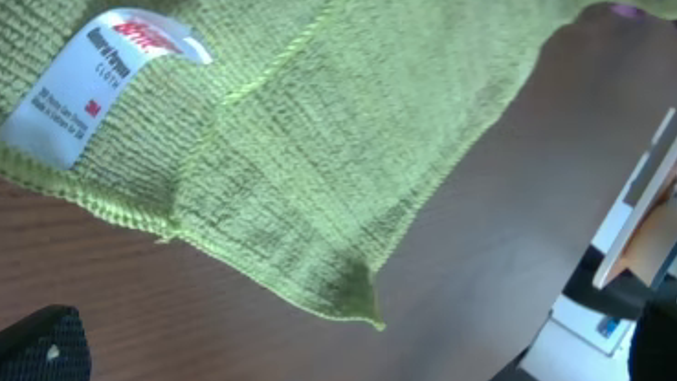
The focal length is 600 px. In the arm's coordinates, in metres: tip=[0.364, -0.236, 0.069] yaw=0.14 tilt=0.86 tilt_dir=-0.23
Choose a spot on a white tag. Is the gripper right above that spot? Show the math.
White tag: at (129, 35)
Where the gripper would land: (131, 146)
Error right in the image ≈ 0.004 m
Error up in the image ≈ 0.028 m
Image right, in the arm's axes = (cos(yaw), sin(yaw)) = (cos(0.14), sin(0.14)) = (0.990, 0.140)
Image up, in the arm's axes = (-sin(yaw), cos(yaw)) = (-0.140, 0.990)
Move = error right × image right + error up × image up = 0.004 × (0.990, 0.140) + 0.028 × (-0.140, 0.990) = (0.000, 0.028) m
Target = tip + move = (0.364, -0.236) + (0.000, 0.028) = (0.364, -0.208) m
Distance to move = √(0.000² + 0.028²) = 0.028 m
Lined up (within 0.02 m)? 0.028 ≥ 0.02, so no
